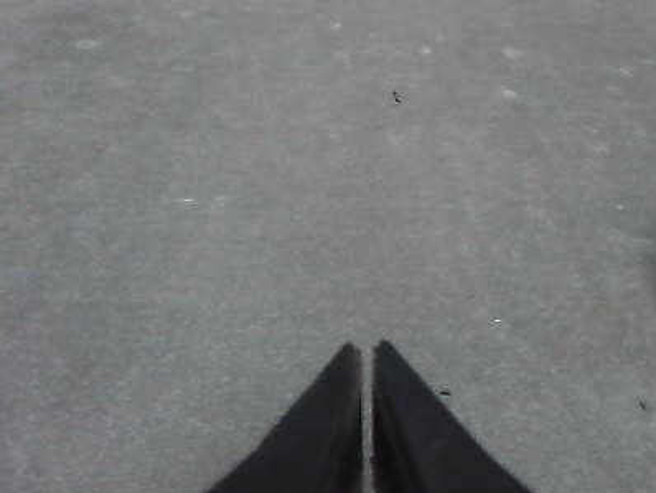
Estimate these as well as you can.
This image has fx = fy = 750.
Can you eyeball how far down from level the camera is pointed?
approx. 38 degrees
